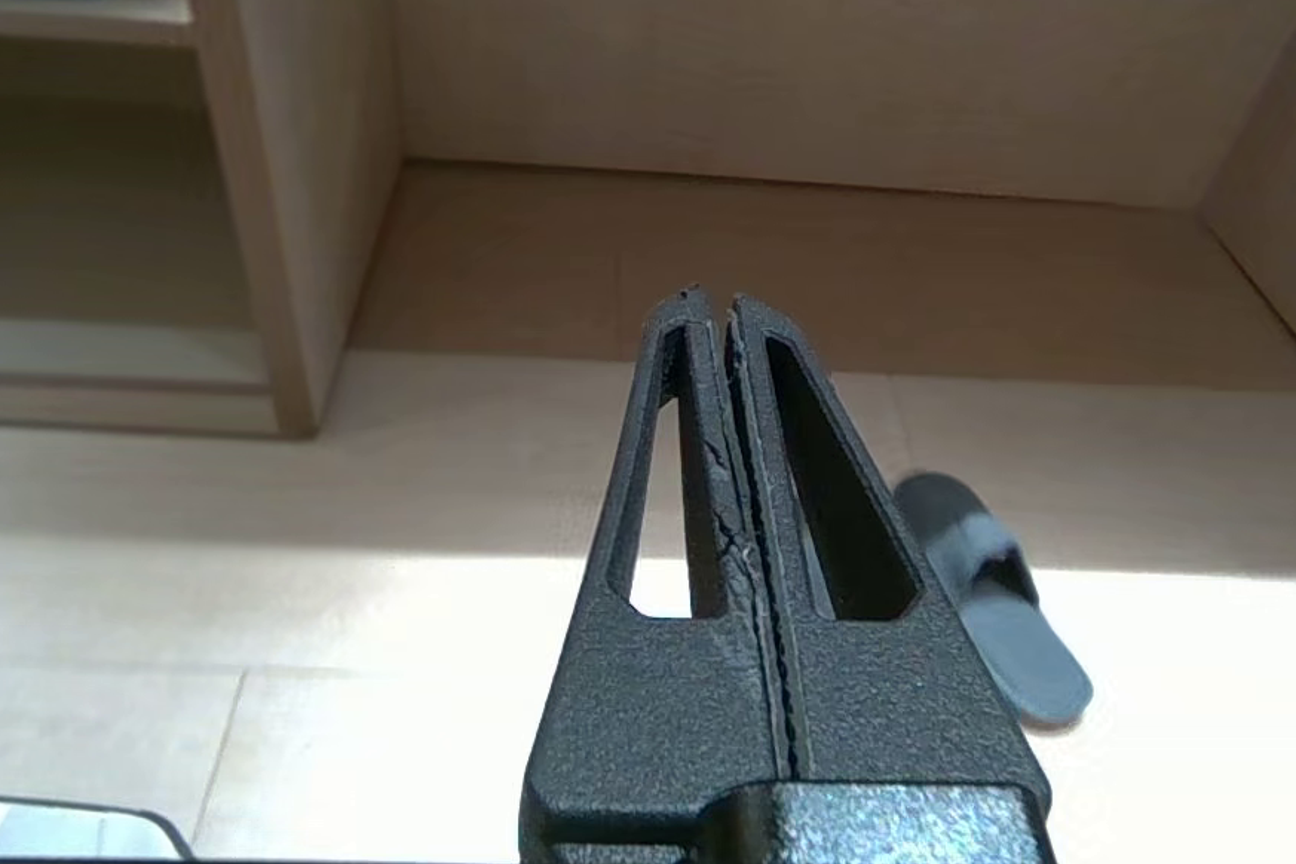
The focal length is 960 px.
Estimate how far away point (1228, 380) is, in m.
1.16
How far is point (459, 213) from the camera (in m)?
1.26
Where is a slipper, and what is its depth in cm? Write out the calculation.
Pixel: (974, 552)
Edges: (929, 474), (1067, 723)
Span in pixels = √((1067 - 929)² + (723 - 474)²) = 285 px
Physical span ≈ 25.6 cm
Distance from the camera = focal length × physical span / span in pixels = 960 × 25.6 / 285 = 86.2 cm
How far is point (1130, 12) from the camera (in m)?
1.23
